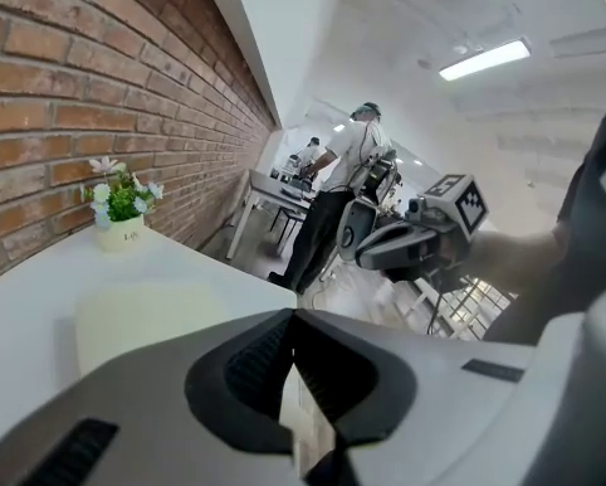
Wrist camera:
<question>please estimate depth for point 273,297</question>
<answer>0.51 m</answer>
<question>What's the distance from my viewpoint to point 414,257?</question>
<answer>0.22 m</answer>
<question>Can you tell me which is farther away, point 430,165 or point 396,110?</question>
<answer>point 430,165</answer>
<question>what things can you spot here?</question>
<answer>a flower pot, white tables, a brick wall, people, a handheld device with a square tag, a ceiling light and gripper jaws.</answer>
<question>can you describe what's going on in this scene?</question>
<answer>it's a tilted wide-angle view of a bright room, with a white table and a small pot of flowers beside a brick wall. someone in a white shirt and dark trousers stands at a table further back, and an arm on the right is by a handheld device with a black and white tag on it. the dark jaws of a gripper stick into view at the bottom.</answer>
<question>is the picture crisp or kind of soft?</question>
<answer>a bit soft and blurry</answer>
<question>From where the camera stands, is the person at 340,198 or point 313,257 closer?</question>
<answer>the person at 340,198</answer>
